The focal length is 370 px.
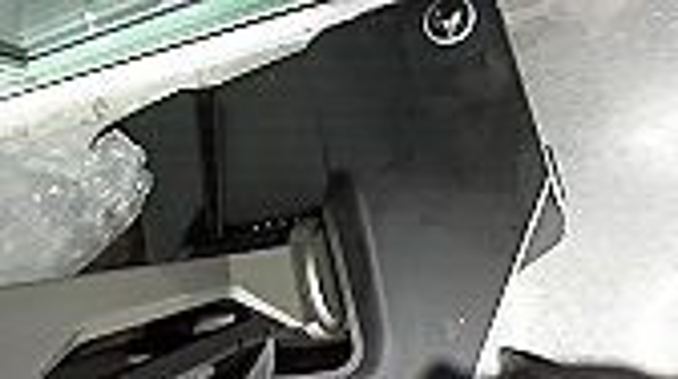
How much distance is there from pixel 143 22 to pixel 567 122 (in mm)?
869

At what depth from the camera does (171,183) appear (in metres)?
0.509

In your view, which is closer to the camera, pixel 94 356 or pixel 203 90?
pixel 94 356

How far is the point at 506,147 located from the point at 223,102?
0.381 meters

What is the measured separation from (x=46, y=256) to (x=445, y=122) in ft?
1.225

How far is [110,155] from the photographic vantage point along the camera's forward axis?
312 mm

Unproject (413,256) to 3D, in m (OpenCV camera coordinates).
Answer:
(0.081, 0.071, 0.391)

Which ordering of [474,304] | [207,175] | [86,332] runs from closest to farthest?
[86,332] → [474,304] → [207,175]

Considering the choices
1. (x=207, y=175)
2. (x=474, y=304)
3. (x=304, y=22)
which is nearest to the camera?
(x=474, y=304)

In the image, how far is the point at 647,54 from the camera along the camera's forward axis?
55.5cm

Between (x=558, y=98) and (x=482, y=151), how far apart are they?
0.321 metres

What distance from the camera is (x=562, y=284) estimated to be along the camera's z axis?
60.1 cm

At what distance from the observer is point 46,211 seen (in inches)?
10.91

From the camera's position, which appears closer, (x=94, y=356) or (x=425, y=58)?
(x=94, y=356)

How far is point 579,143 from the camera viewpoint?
0.590 metres

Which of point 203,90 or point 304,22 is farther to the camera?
point 304,22

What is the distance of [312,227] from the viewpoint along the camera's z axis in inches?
15.56

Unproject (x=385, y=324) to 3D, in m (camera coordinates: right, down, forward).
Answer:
(0.051, 0.146, 0.392)

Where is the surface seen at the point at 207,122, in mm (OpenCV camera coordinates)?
(-186, -95, 519)

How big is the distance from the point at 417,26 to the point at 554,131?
343mm

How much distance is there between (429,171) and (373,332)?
18.4 cm

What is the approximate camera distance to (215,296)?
0.912ft

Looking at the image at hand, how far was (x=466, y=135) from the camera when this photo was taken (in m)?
0.384
